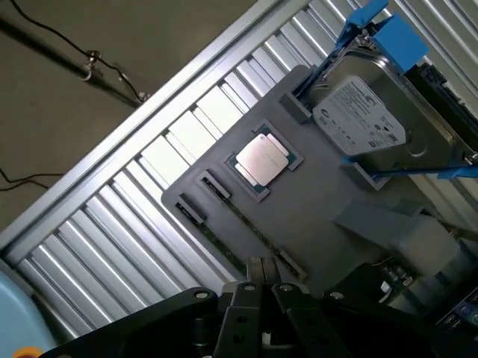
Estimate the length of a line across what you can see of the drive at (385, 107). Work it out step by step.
True size: about 10.0 cm
Opposite edges: (338, 52), (437, 168)
Size in pixels = sqrt((437 - 338)^2 + (168 - 52)^2) = 153 px
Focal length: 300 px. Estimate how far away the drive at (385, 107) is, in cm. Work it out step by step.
Distance = focal length * true size / size in pixels = 300 * 10.0 / 153 = 19.6 cm
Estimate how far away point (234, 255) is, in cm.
30.8
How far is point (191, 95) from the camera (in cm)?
31.1
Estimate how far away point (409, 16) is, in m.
0.32
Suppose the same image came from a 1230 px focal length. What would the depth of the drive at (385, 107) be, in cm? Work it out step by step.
Distance = focal length * true size / size in pixels = 1230 * 10.0 / 153 = 80.4 cm
